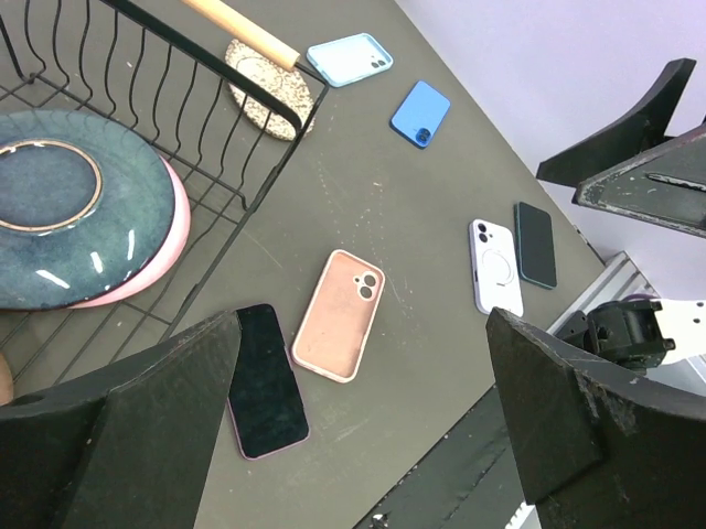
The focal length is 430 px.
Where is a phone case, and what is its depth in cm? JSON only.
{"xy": [332, 336], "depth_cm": 48.5}
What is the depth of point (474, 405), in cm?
52.8
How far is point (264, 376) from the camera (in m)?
0.43
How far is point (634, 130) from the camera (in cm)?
30.8
